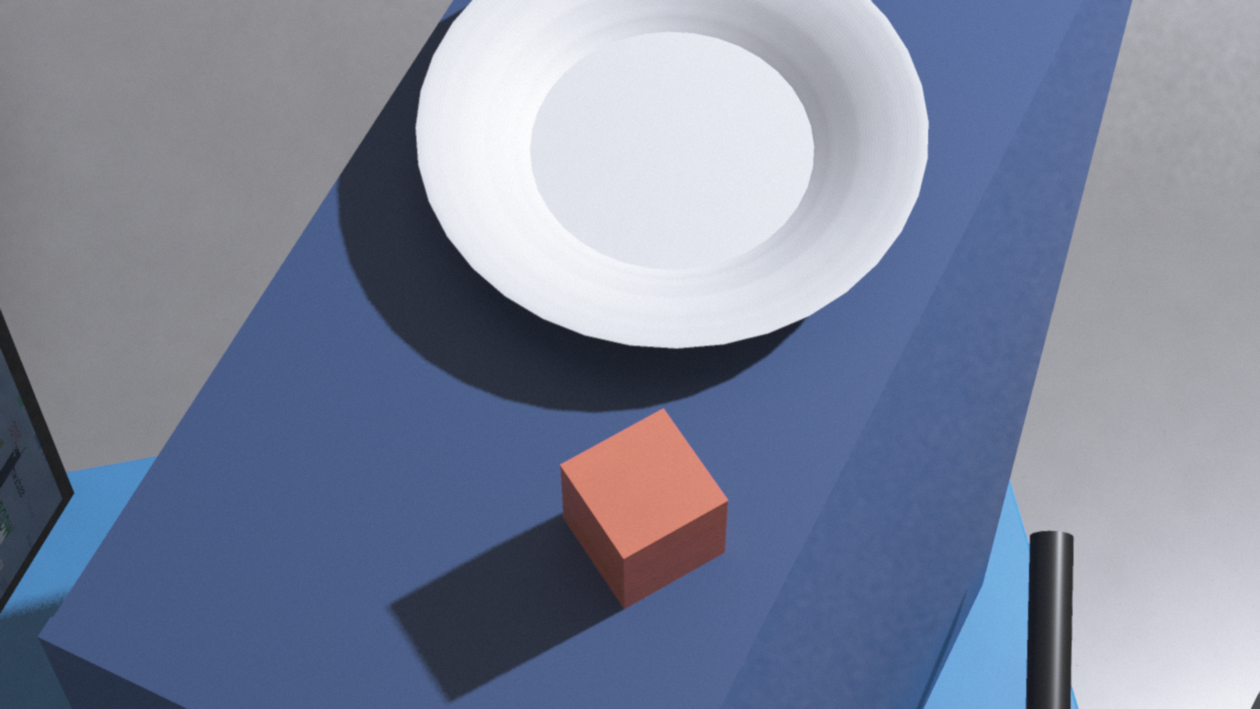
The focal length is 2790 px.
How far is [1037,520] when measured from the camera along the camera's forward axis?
8.315 ft

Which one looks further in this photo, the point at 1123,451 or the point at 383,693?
the point at 1123,451

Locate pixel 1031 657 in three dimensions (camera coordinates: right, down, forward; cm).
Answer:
(19.6, 14.8, 136.1)

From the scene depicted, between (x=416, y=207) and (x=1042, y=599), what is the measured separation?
0.589m

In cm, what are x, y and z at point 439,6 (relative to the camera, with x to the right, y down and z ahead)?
(-19.3, -35.2, 281.8)

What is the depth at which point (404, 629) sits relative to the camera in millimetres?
799

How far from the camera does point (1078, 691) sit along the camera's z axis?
8.048 feet

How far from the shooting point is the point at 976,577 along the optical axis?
1.437 metres

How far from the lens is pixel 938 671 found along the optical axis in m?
1.455

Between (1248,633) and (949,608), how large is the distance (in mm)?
1187

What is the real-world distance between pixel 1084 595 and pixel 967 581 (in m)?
1.127

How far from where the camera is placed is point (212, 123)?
9.022 ft

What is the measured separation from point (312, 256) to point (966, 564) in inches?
22.52

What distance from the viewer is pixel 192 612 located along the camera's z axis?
2.630 ft

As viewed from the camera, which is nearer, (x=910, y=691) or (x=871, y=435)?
(x=871, y=435)

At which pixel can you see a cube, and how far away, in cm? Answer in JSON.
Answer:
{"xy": [643, 507], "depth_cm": 77.9}

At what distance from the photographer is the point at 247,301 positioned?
2.650 metres

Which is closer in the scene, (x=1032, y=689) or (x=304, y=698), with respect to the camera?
(x=304, y=698)
